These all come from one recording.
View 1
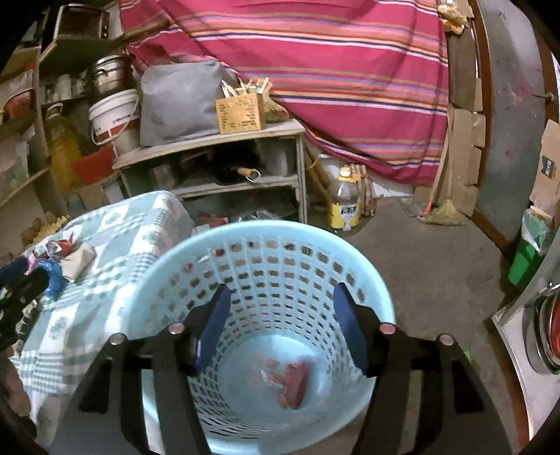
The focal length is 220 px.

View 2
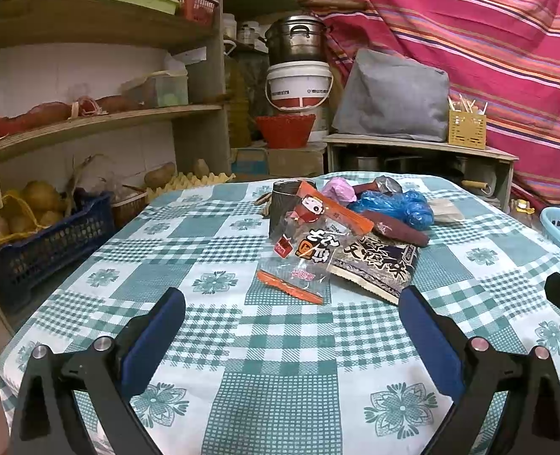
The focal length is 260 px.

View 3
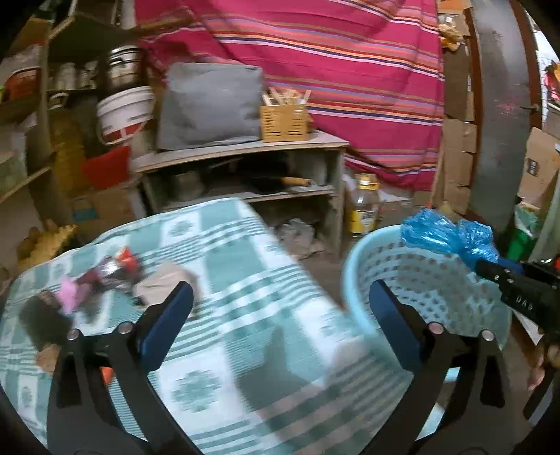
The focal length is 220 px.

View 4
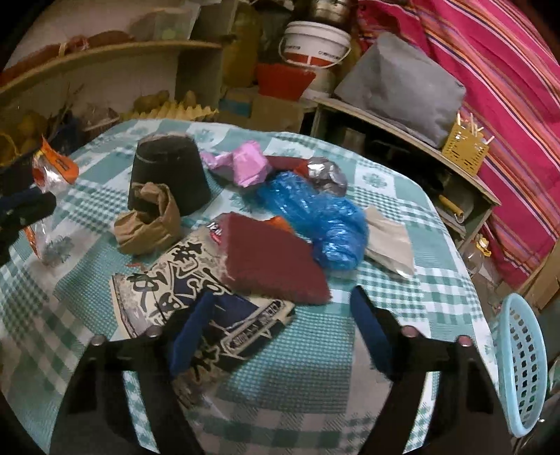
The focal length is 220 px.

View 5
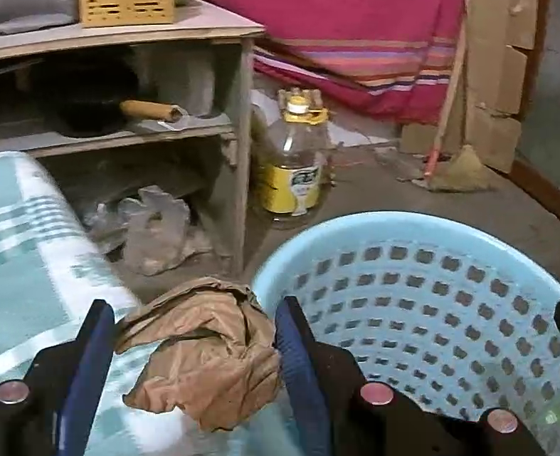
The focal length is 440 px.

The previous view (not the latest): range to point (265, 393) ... 102 millimeters
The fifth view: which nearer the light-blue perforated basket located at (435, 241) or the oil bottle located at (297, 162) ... the light-blue perforated basket
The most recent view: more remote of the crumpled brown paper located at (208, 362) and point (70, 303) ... point (70, 303)
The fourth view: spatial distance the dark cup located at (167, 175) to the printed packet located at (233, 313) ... 123 millimeters
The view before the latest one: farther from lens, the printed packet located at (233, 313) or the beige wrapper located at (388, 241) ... the beige wrapper
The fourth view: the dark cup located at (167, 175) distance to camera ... 159 millimeters
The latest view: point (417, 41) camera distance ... 1310 millimeters
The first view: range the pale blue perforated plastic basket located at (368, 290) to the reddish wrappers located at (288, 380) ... 195 millimeters
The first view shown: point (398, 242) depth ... 976 millimeters
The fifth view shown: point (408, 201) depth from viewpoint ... 1364 millimeters
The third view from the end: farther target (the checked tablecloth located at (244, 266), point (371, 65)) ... point (371, 65)
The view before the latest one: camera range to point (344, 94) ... 764 millimeters
